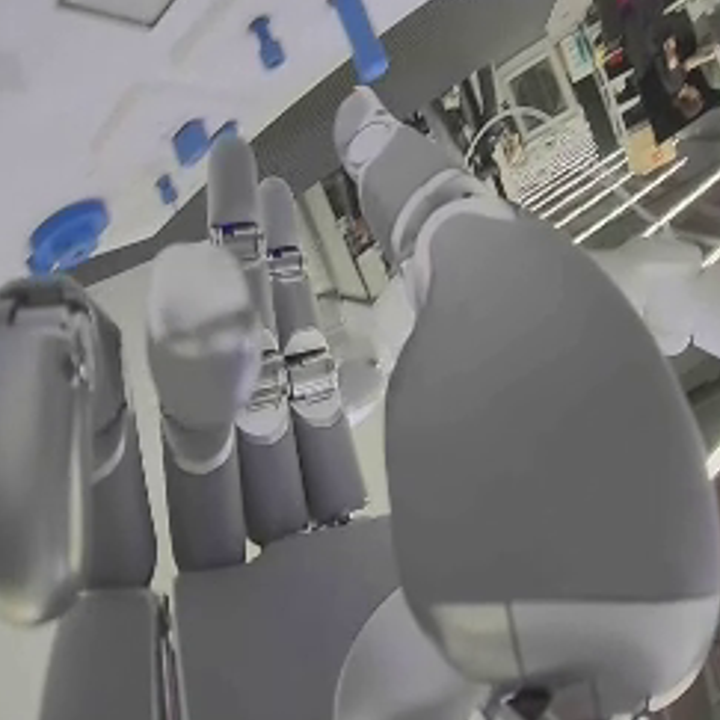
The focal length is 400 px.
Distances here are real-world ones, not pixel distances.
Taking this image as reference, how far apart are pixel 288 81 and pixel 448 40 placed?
0.717ft

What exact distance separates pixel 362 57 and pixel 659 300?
436 mm

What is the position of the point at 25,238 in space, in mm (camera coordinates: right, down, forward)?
(-234, -58, 216)

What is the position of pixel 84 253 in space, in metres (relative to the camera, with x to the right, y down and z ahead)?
(-0.208, -0.057, 0.254)

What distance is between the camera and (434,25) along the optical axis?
12.07 inches

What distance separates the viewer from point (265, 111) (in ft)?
0.923

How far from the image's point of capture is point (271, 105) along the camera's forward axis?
278 mm

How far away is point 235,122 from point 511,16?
35.3 cm

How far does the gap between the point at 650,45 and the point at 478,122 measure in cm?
214.2

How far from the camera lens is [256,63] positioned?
203 millimetres

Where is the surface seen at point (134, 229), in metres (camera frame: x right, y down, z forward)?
(-0.228, -0.098, 0.356)

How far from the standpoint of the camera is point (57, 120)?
5.54 inches

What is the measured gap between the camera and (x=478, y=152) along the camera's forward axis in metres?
0.697

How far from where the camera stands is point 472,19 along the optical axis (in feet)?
1.108

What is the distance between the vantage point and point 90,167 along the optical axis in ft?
0.655

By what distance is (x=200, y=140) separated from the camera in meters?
0.225
